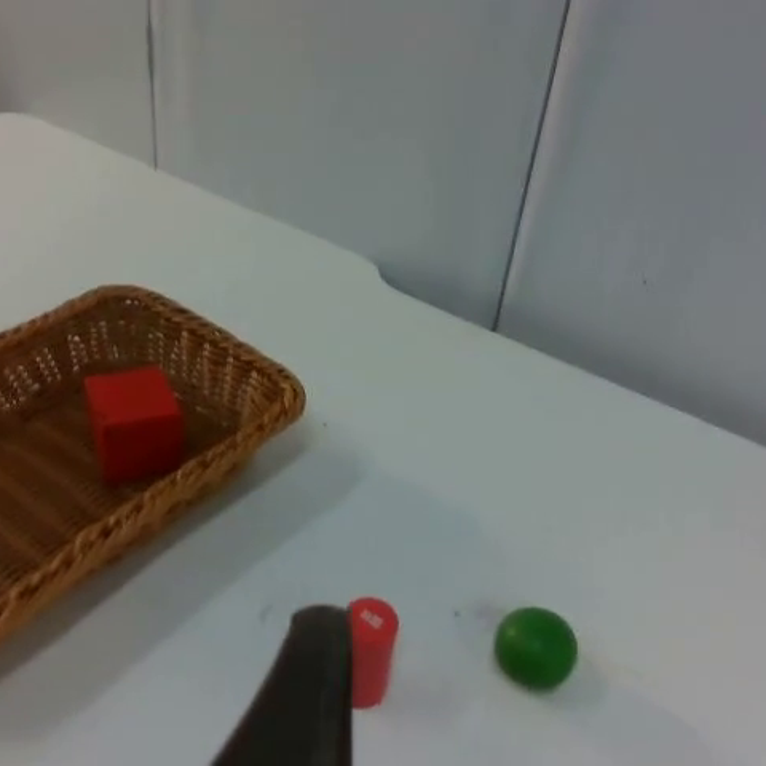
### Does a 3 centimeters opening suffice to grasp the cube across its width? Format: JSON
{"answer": false}

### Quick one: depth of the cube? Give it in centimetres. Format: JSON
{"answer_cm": 58.7}

